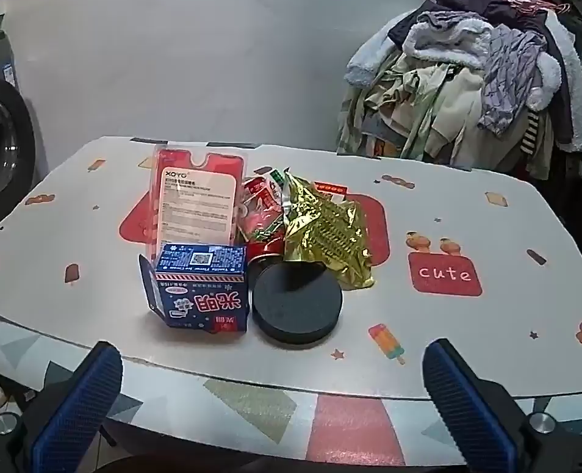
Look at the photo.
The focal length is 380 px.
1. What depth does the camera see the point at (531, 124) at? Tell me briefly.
Depth: 81.1 centimetres.
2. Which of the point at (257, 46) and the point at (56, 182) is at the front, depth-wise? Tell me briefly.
the point at (56, 182)
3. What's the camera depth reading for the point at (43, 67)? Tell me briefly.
It's 108.7 centimetres away.
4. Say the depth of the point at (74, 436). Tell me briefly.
Around 7.2 centimetres.
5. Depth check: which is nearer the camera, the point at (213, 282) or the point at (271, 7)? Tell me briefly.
It's the point at (213, 282).
